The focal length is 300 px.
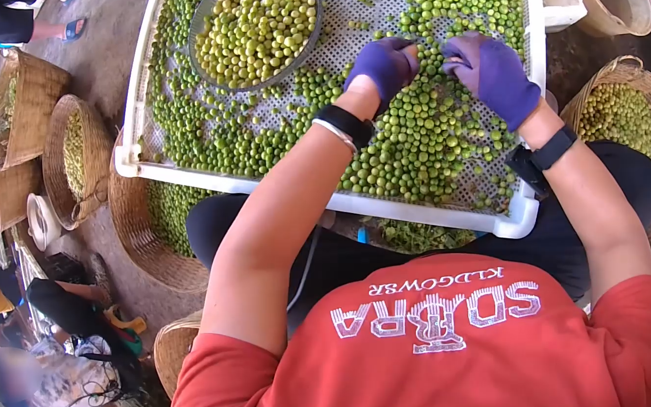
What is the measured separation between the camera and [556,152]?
0.260 m

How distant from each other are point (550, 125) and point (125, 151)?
74.5 centimetres

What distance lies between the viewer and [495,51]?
26.5 cm

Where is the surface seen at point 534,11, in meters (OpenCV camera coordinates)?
(0.336, -0.313, 0.326)

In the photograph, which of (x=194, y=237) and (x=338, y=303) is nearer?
(x=338, y=303)

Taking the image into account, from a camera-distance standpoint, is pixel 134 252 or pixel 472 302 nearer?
pixel 472 302

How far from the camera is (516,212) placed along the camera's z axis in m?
0.401

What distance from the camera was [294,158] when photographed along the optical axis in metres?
0.308

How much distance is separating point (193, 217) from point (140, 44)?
1.428ft

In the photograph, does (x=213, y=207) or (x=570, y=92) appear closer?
(x=213, y=207)

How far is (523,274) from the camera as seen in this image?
0.217 meters

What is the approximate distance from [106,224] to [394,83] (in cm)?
135.8

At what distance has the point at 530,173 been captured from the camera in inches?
12.30

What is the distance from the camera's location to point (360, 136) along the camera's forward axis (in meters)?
0.329

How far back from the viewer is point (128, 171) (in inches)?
21.24

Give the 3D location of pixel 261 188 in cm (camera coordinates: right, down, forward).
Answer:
(-6.6, -1.5, 30.6)

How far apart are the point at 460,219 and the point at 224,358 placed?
14.00 inches

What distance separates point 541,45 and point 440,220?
0.334 metres

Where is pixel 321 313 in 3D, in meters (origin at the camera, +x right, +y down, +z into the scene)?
(-0.005, 0.098, 0.256)

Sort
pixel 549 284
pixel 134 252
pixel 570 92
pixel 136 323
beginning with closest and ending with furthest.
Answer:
pixel 549 284 → pixel 570 92 → pixel 134 252 → pixel 136 323

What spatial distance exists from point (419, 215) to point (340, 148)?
0.178 metres

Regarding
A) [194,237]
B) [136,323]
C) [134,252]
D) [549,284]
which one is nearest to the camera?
[549,284]

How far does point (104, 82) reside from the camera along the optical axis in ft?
3.242
